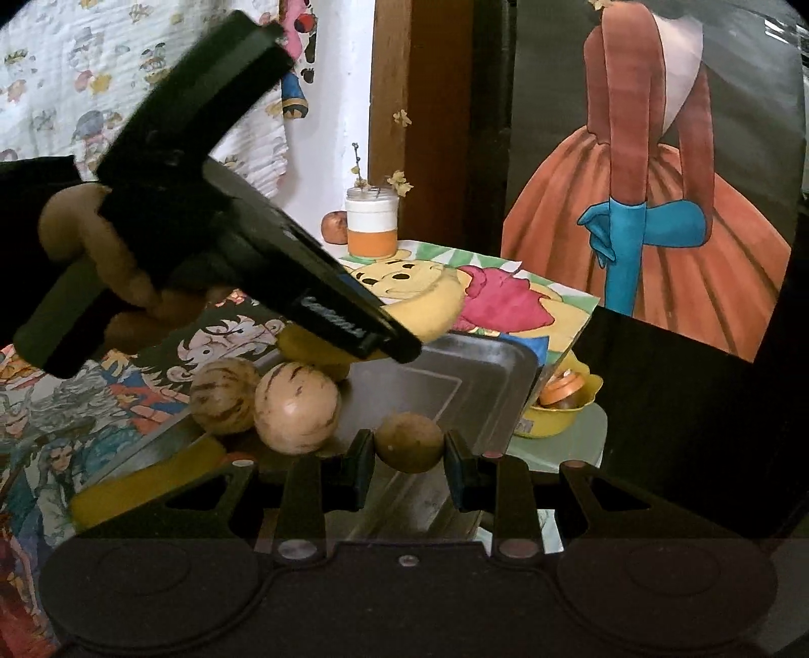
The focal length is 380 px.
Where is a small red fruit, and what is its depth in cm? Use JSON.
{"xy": [335, 227], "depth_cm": 62.3}
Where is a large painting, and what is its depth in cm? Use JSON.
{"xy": [657, 202], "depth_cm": 53.3}
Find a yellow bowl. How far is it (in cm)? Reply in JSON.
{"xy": [556, 415], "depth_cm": 55.7}
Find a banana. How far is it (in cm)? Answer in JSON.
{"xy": [440, 309], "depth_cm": 23.5}
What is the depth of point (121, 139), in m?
0.085
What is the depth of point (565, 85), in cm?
53.8
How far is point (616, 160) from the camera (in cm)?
54.9
